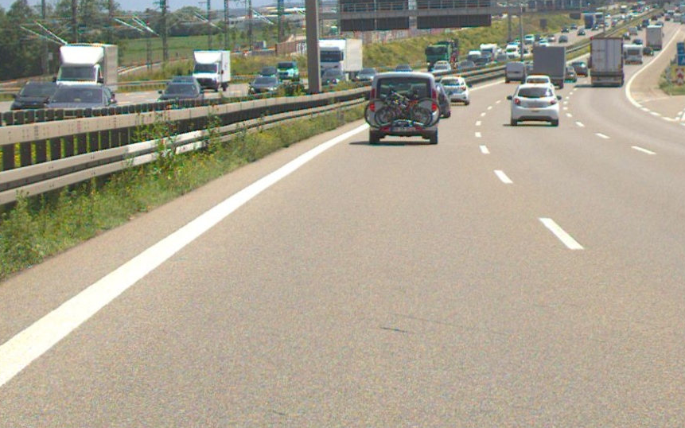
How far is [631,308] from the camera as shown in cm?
1947

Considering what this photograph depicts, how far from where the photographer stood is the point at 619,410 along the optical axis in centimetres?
1334

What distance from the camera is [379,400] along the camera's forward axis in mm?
13707

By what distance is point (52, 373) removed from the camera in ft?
48.5

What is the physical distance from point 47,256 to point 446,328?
6573 millimetres

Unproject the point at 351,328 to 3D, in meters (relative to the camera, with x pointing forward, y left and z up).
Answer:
(17.68, -0.06, -0.73)

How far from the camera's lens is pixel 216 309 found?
1908cm

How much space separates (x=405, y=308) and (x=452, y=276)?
3495mm

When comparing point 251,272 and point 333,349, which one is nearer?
point 333,349

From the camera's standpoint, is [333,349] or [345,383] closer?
[345,383]

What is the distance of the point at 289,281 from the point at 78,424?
9.52 meters

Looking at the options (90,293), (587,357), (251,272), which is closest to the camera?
(587,357)

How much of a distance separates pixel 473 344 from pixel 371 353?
2.69 feet

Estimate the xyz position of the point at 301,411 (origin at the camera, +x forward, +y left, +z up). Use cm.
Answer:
(1318, 19, -95)

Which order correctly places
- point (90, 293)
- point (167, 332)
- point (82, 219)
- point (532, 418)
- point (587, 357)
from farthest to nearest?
point (82, 219) → point (90, 293) → point (167, 332) → point (587, 357) → point (532, 418)

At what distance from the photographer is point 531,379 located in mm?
14809

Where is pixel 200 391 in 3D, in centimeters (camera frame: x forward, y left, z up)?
(1403, 73, -90)

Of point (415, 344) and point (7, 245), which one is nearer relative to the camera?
point (415, 344)

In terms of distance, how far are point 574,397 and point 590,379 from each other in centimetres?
77

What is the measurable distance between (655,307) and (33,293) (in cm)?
462

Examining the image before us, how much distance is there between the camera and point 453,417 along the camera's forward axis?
13005mm

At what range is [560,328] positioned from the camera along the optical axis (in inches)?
703

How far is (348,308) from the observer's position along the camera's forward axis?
761 inches
